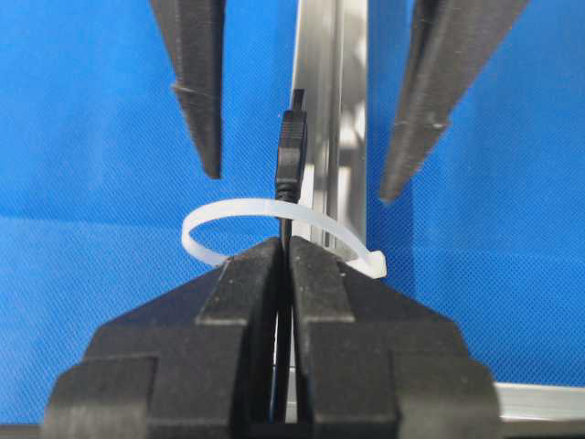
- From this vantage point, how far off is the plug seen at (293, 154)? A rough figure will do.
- It's about 17 cm away.
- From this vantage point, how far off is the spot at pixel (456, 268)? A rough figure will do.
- It's about 22 cm away.
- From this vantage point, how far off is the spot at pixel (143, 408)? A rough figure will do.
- It's about 7 cm away.
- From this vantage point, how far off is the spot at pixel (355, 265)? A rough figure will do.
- It's about 18 cm away.
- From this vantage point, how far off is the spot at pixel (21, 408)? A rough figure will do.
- It's about 20 cm away.
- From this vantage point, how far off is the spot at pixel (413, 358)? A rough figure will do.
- It's about 8 cm away.
